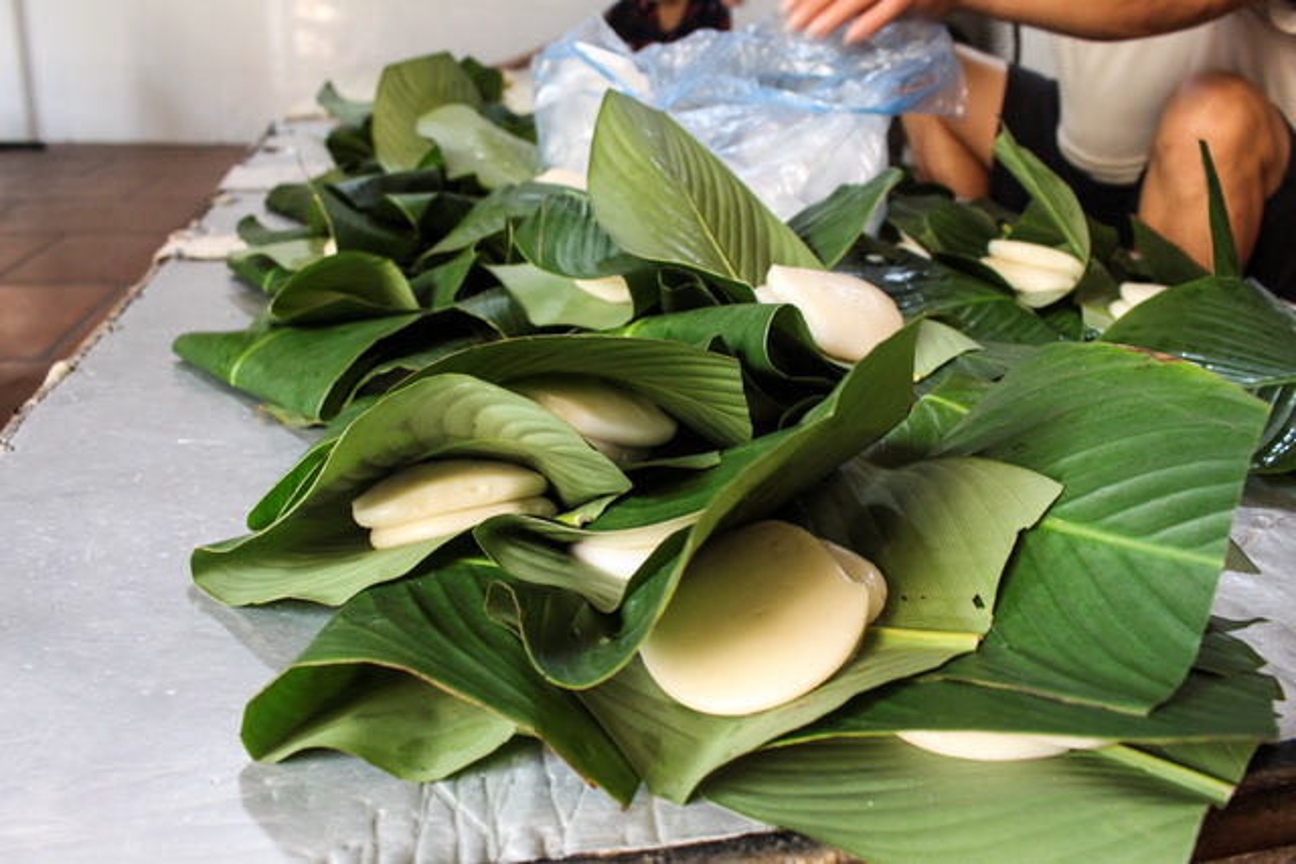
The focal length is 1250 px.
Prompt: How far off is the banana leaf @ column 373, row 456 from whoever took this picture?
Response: About 61.4 centimeters

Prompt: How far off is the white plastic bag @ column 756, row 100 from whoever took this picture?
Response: About 103.9 centimeters

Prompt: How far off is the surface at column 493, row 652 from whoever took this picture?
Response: About 57.2 centimeters

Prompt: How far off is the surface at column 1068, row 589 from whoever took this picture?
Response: About 57.3 centimeters

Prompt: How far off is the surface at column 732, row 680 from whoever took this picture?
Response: About 55.5 centimeters

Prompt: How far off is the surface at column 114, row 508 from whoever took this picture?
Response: About 70.8 centimeters

